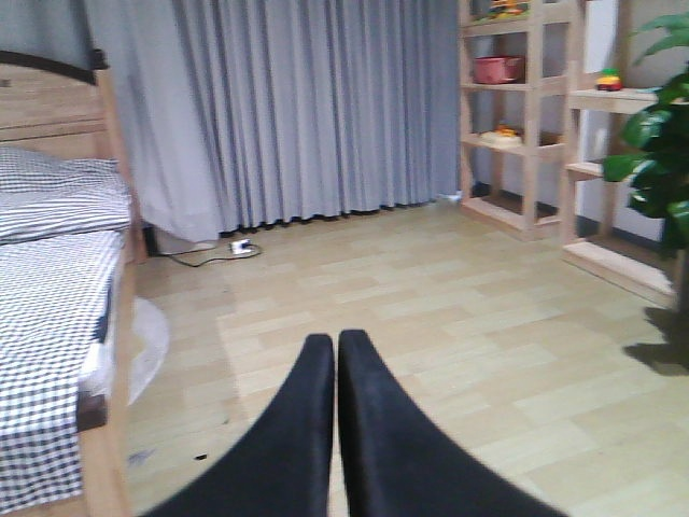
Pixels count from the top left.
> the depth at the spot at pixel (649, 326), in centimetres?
roughly 204 cm
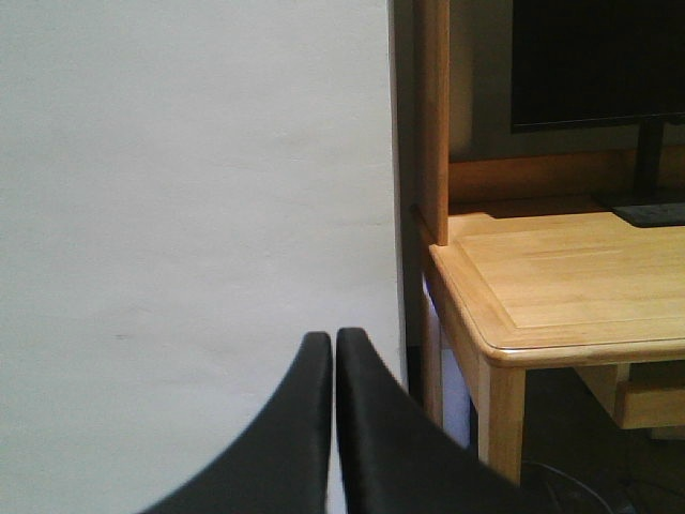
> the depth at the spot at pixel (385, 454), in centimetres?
roughly 7 cm
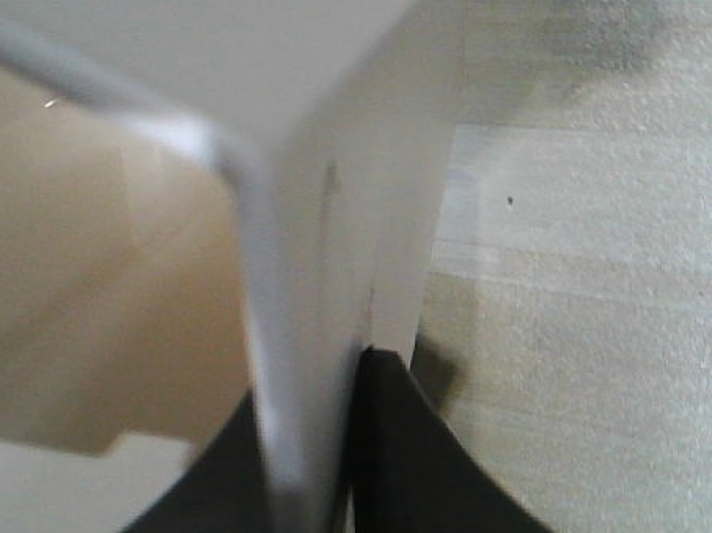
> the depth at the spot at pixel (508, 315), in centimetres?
roughly 81 cm
